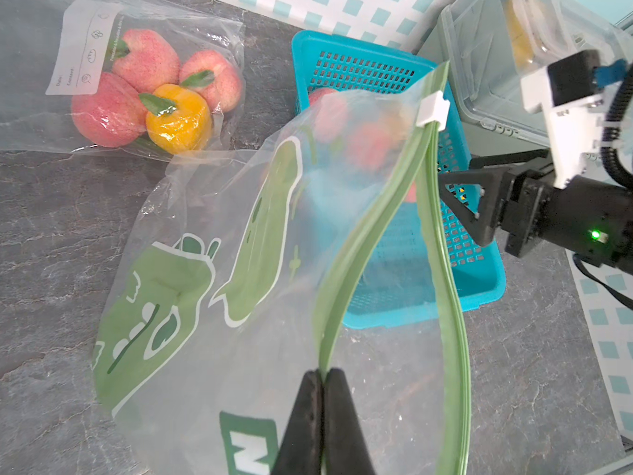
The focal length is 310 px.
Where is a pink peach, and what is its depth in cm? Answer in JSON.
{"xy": [223, 91], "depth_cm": 38.6}
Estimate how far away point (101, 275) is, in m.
0.33
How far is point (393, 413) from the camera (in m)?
0.41
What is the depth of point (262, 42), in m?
0.51
